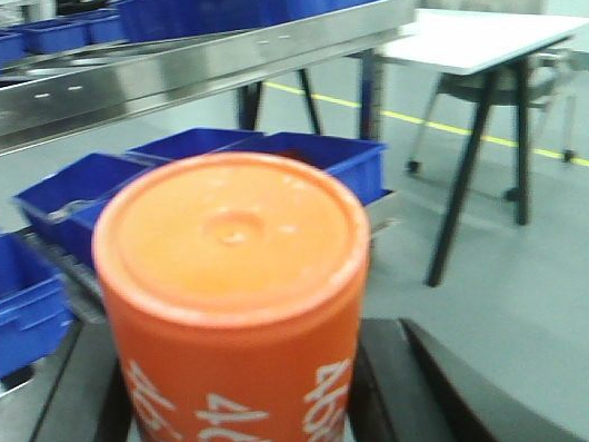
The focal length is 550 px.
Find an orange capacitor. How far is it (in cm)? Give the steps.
Location: (231, 247)
Edge pixels: (110, 322), (358, 322)
Span in the image = 358 - 110 = 248 px
True span ~ 3.8 cm
Distance = focal length * true span / span in the image = 550 * 3.8 / 248 = 8.4 cm
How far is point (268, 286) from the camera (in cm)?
7.8
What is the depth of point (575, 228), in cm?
240.3
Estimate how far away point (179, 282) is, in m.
0.079
